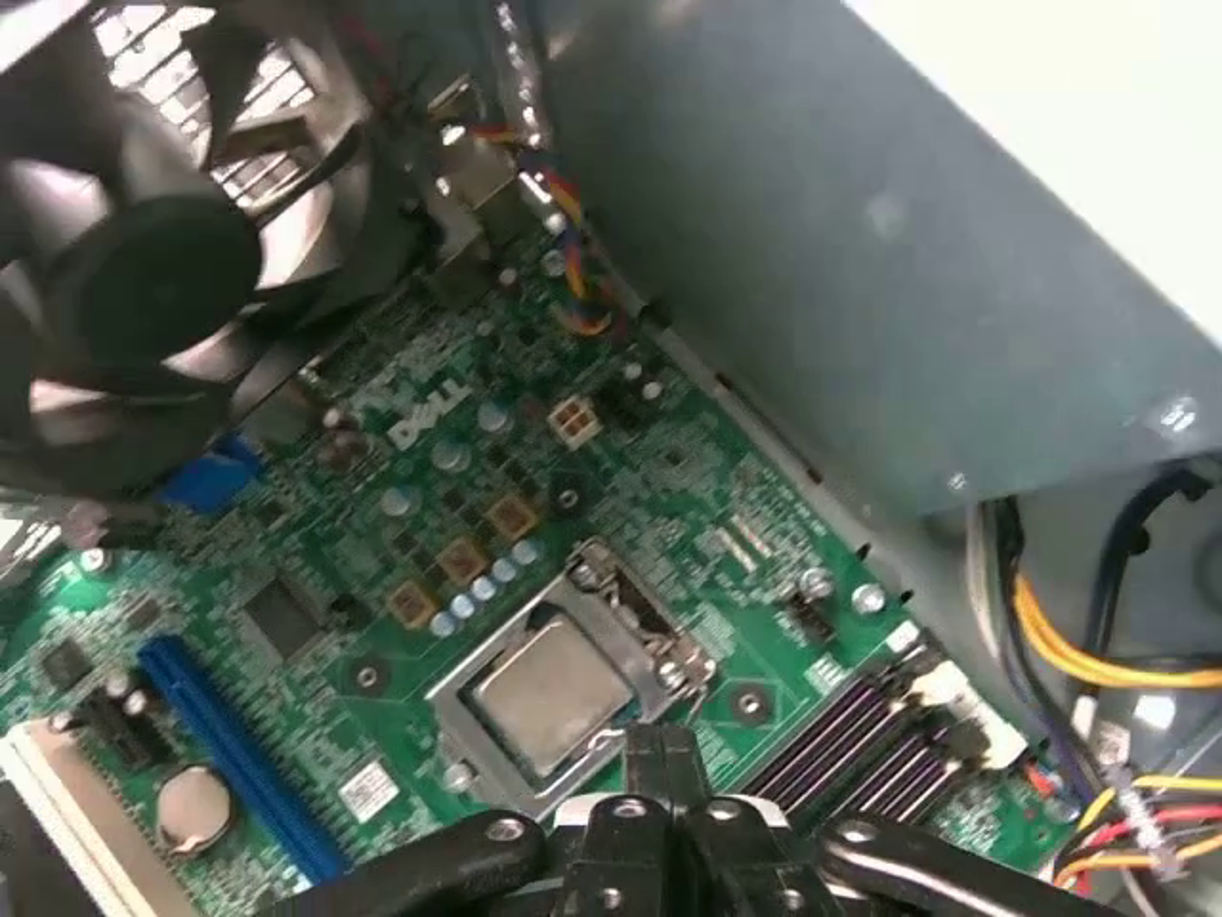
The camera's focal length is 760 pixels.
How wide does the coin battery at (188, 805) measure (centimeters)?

2.2 cm

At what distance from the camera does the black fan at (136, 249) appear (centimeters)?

11.5 cm

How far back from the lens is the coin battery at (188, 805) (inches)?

8.0 in

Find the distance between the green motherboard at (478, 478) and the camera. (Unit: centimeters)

21.8 cm

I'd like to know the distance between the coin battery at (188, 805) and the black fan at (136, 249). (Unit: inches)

6.3 in

